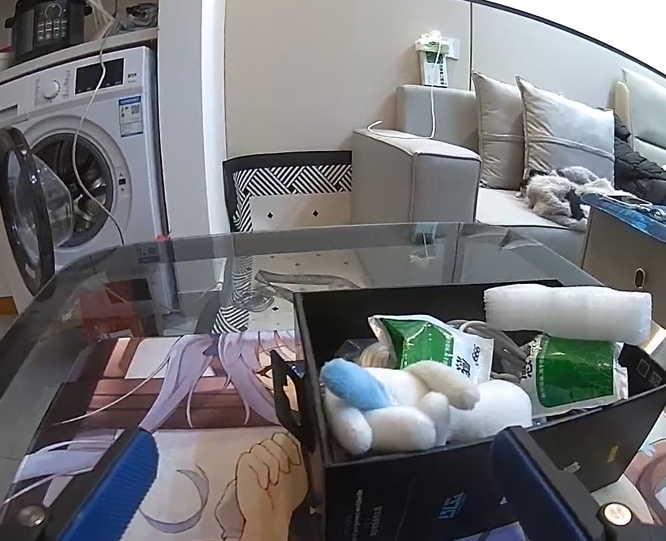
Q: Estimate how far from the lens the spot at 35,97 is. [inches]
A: about 32.7in
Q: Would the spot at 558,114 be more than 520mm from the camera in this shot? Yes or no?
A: yes
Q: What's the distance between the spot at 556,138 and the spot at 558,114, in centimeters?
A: about 10.4cm
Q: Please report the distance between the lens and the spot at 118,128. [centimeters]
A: about 93.5cm
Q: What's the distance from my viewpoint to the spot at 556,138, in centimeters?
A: about 121.1cm
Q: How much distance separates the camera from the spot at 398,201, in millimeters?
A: about 1048mm
